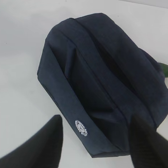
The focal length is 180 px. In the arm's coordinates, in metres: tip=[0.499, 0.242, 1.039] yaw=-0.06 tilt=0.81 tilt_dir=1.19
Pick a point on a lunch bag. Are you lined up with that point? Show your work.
Lunch bag: pixel (102, 77)
Where the gripper would land if lowered straight down: (51, 143)
Offset right in the image ≈ 0.036 m
Offset up in the image ≈ 0.073 m
Image right, in the arm's axes = (cos(yaw), sin(yaw)) = (cos(-0.06), sin(-0.06)) = (0.998, -0.060)
Image up, in the arm's axes = (-sin(yaw), cos(yaw)) = (0.060, 0.998)
Move = offset right × image right + offset up × image up = 0.036 × (0.998, -0.060) + 0.073 × (0.060, 0.998) = (0.040, 0.071) m
Target = tip + move = (0.499, 0.242) + (0.040, 0.071) = (0.539, 0.313) m
Distance to move = √(0.040² + 0.071²) = 0.081 m
Lined up (within 0.02 m)? 0.081 ≥ 0.02, so no
